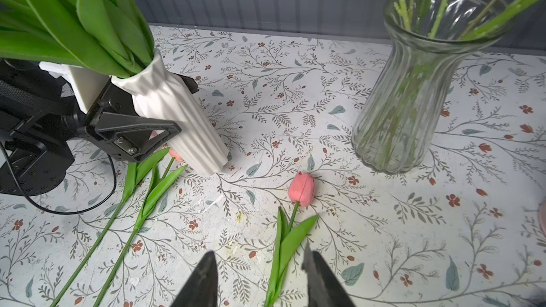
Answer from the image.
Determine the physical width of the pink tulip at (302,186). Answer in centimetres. 3.4
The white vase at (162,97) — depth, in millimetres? 240
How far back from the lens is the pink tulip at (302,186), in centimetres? 32.1
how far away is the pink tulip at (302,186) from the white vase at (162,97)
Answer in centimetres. 20.8
